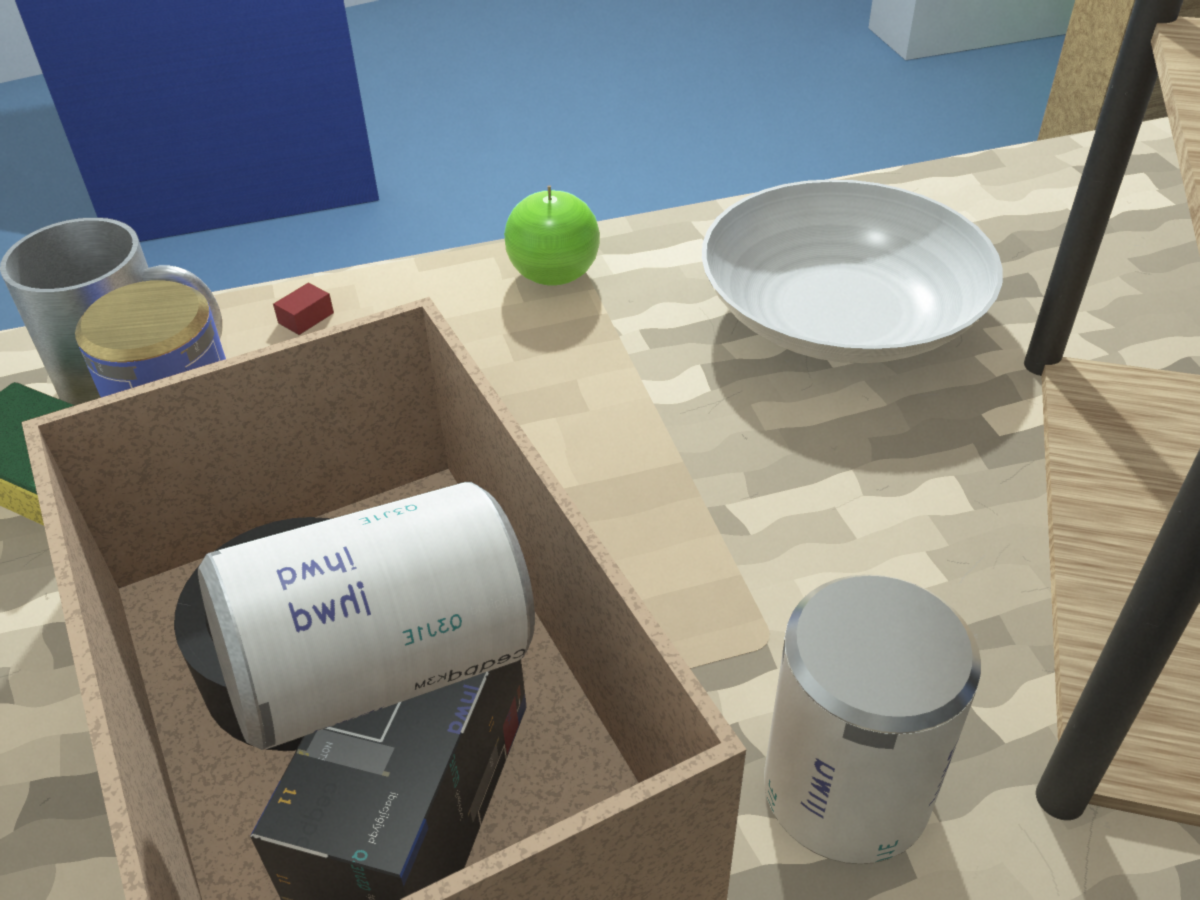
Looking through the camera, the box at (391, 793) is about 16.6 in away.
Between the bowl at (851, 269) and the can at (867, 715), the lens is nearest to the can.
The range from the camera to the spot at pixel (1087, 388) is 27.0 in.
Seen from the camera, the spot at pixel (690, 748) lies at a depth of 16.6 in.
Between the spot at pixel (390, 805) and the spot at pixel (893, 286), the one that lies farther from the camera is the spot at pixel (893, 286).
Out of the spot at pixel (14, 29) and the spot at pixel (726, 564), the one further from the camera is the spot at pixel (14, 29).
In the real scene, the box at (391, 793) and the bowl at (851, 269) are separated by 20.3 in, point to point.
